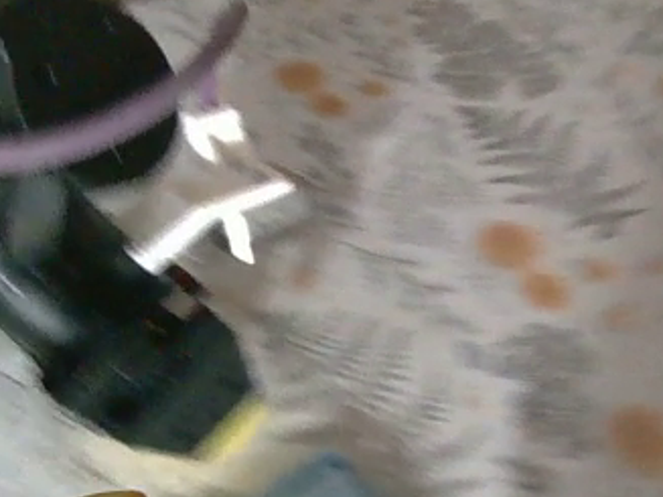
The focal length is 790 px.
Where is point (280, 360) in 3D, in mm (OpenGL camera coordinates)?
(-26, -60, -437)

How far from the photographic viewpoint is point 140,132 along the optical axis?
0.783 ft

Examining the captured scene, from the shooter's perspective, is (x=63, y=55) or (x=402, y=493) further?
(x=402, y=493)

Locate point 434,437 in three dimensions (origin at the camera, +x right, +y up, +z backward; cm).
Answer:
(5.4, -9.7, -40.5)

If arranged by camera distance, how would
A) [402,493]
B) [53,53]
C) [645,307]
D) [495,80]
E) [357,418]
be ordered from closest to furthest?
[53,53] < [402,493] < [357,418] < [645,307] < [495,80]

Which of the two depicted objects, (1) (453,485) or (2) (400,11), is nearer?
(1) (453,485)

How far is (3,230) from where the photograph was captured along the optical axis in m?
0.273

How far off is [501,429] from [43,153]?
0.914 feet

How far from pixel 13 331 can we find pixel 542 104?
413 millimetres

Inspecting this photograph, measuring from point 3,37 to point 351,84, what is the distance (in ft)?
1.332

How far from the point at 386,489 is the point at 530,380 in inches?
3.97

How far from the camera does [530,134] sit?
22.04 inches

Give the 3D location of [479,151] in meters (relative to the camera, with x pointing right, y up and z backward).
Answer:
(0.104, 0.068, -0.547)

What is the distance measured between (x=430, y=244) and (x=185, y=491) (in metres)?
0.201

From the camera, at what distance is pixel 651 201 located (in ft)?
1.690

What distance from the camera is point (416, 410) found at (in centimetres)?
41.5

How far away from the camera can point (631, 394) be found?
1.372 feet

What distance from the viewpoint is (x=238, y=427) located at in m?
0.348

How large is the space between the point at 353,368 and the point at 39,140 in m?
0.254

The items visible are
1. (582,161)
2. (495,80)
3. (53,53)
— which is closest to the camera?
(53,53)

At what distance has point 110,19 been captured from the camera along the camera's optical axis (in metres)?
0.235

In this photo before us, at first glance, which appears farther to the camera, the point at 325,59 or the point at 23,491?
the point at 325,59

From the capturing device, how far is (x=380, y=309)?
0.459m
